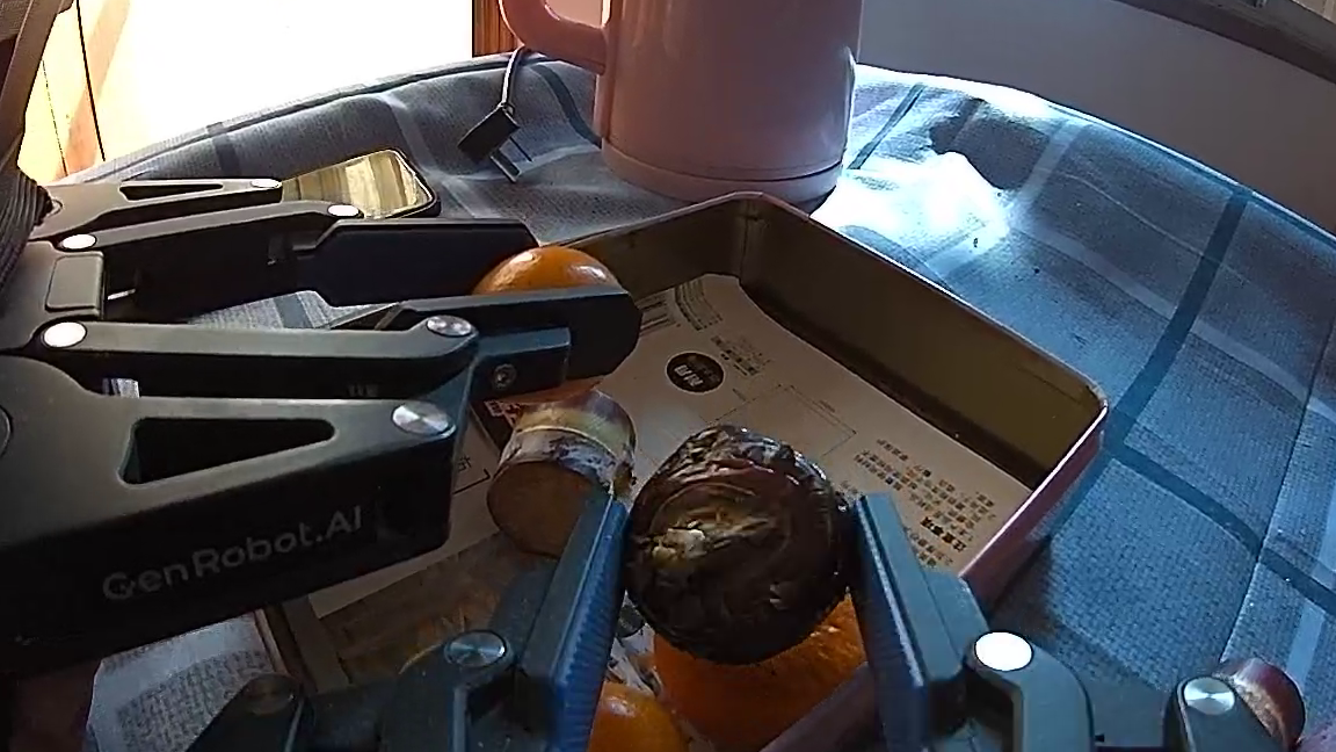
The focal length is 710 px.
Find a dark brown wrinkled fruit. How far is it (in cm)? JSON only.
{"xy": [739, 533], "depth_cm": 10.3}
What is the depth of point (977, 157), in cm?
37.1
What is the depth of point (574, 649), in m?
0.08
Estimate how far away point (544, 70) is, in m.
0.42
